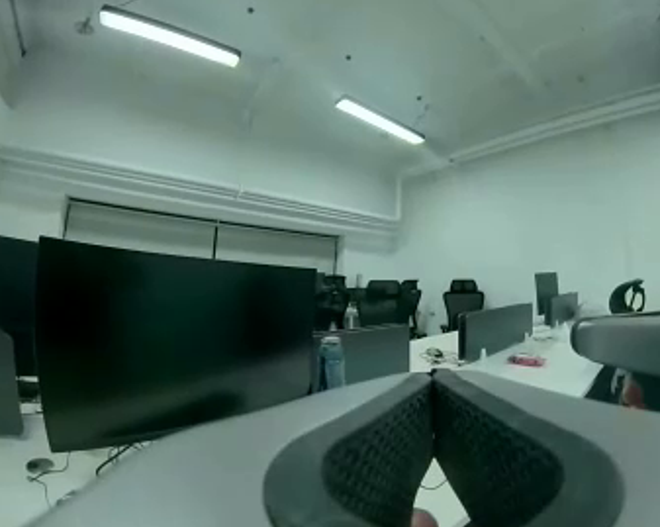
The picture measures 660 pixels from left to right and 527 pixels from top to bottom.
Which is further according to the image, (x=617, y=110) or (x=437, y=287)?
(x=437, y=287)

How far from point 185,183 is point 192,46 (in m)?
1.497

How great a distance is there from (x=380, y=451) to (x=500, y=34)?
3185 millimetres

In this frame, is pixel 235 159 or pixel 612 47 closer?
pixel 612 47

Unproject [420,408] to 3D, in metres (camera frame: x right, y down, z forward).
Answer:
(0.028, 0.051, 0.095)

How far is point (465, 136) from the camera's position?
355.5cm

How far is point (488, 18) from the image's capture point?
180.9cm

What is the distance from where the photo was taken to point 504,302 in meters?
3.192

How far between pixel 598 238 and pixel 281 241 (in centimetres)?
410.0

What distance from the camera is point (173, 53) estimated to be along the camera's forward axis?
2838 mm

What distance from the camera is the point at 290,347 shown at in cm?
80.6

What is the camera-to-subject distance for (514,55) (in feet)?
6.886

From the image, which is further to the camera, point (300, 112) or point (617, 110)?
point (300, 112)

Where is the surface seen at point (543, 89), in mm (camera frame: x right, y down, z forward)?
(2361, -2049, 2463)

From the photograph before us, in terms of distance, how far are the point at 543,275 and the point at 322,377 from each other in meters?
2.286

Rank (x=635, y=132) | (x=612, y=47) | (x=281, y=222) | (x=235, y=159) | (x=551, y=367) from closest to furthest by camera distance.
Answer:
(x=551, y=367), (x=612, y=47), (x=635, y=132), (x=235, y=159), (x=281, y=222)

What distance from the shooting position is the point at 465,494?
83 millimetres

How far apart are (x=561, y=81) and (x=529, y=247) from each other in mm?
2055

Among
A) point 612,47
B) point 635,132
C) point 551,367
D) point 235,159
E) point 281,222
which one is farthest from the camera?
point 281,222

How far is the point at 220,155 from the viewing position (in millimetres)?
3503

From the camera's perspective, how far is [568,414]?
56 millimetres

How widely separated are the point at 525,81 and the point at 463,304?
2791 millimetres

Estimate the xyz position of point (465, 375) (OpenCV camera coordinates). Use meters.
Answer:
(0.046, 0.041, 0.096)
